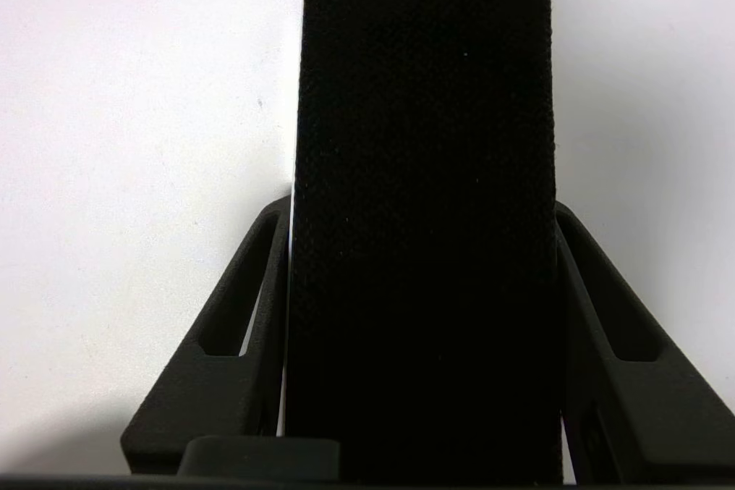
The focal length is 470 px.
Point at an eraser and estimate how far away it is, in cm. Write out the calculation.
Position in the image: (424, 187)
Opposite edges: (293, 224), (553, 226)
Span in pixels = sqrt((553 - 293)**2 + (226 - 224)**2) = 260 px
Real span ~ 5.4 cm
Depth = focal length * real span / span in pixels = 470 * 5.4 / 260 = 9.8 cm
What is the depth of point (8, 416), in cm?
12.5
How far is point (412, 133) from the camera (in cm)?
9.8
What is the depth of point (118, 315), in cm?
12.8
